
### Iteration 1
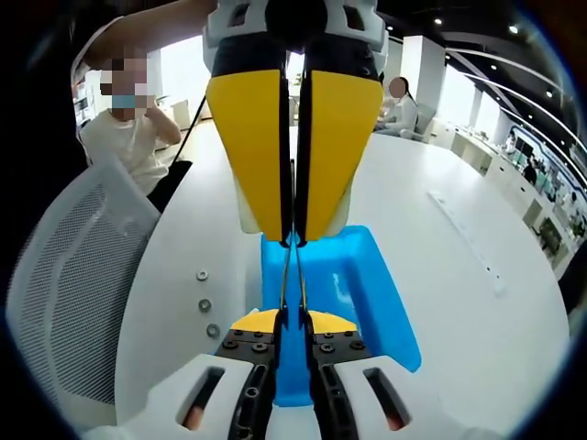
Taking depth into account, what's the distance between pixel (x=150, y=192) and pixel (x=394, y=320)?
89.8 centimetres
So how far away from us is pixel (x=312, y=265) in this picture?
23.3 centimetres

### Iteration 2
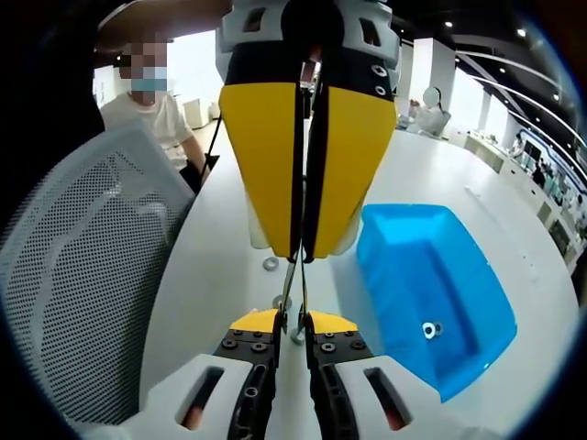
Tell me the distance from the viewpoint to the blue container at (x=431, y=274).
16.6 centimetres

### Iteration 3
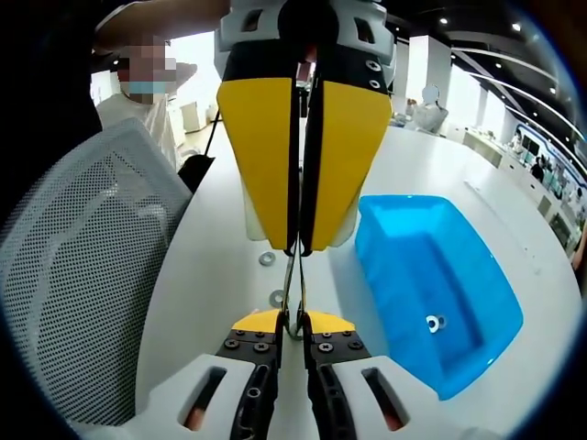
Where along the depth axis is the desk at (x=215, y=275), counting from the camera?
16.1 centimetres
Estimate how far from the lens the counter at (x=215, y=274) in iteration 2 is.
16.8 centimetres
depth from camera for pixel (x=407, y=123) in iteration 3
163.0 centimetres
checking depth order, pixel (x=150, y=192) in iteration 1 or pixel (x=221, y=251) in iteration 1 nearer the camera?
Pixel (x=221, y=251) in iteration 1
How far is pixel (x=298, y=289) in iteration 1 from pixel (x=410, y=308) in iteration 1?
14.1 centimetres
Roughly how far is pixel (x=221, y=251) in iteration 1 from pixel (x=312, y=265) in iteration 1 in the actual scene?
12.1 centimetres
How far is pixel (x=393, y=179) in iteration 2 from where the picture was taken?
32.2 centimetres
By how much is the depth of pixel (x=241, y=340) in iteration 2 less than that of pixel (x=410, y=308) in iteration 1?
11.9 centimetres
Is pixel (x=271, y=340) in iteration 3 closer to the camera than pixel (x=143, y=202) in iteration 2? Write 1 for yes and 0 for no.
1
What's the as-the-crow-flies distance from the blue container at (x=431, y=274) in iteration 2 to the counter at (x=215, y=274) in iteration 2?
22.1 centimetres
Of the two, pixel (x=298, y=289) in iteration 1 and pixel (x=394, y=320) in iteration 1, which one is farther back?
Pixel (x=298, y=289) in iteration 1
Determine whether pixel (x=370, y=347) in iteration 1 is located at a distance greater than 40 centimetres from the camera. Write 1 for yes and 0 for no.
0
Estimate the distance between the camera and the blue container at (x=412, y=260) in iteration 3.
17.1 centimetres
